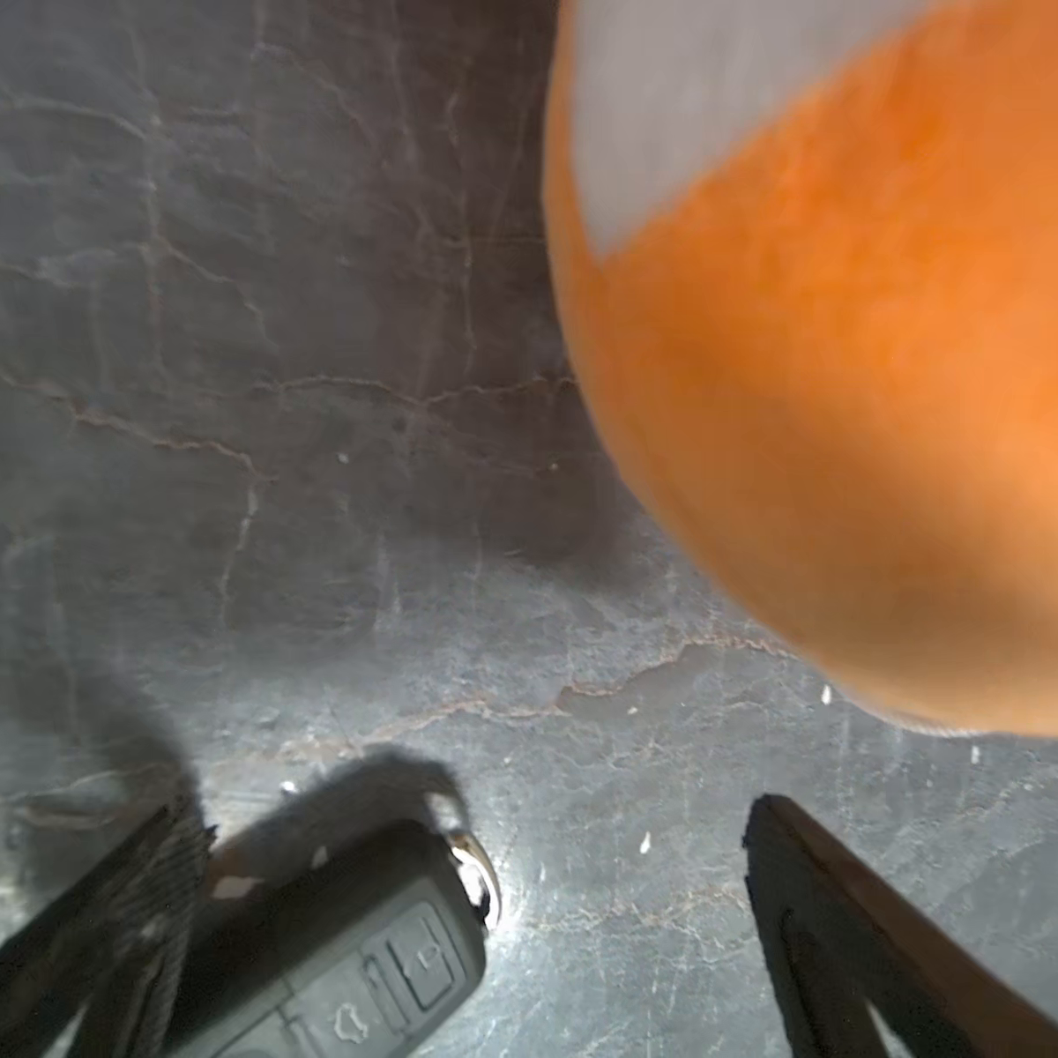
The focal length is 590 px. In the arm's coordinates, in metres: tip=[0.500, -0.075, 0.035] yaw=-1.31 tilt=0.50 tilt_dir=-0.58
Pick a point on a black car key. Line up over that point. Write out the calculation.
Black car key: pixel (349, 964)
Going straight down, the gripper lands at: (444, 789)
Error right in the image ≈ -0.020 m
Error up in the image ≈ -0.013 m
Image right, in the arm's axes = (cos(yaw), sin(yaw)) = (cos(-1.31), sin(-1.31)) = (0.258, -0.966)
Image up, in the arm's axes = (-sin(yaw), cos(yaw)) = (0.966, 0.258)
Move = error right × image right + error up × image up = -0.020 × (0.258, -0.966) + (-0.013) × (0.966, 0.258) = (-0.018, 0.016) m
New position = tip + move = (0.500, -0.075) + (-0.018, 0.016) = (0.482, -0.059) m
Distance to move = √((-0.018)² + 0.016²) = 0.024 m
Lined up to begin with (within 0.02 m)? 0.024 ≥ 0.02, so no
